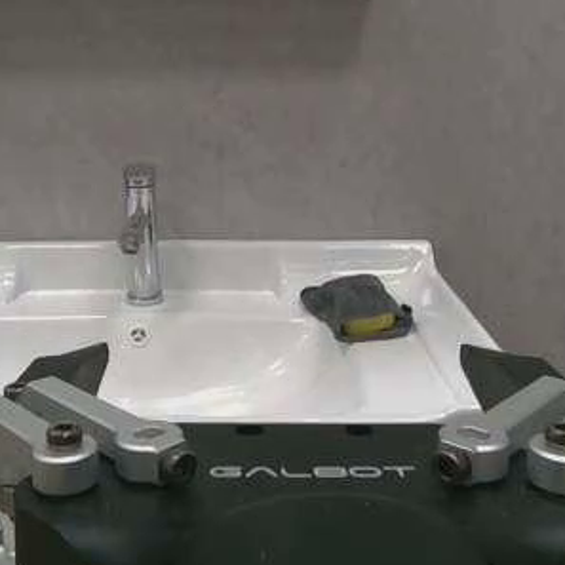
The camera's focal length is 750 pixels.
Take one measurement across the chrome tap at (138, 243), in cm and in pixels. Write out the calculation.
True size ≈ 19.7 cm
Edges: (134, 164), (142, 305)
Size in pixels = √((142 - 134)² + (305 - 164)²) = 141 px
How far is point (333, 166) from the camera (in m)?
1.067
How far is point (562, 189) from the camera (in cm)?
107.0
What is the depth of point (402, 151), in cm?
106.3
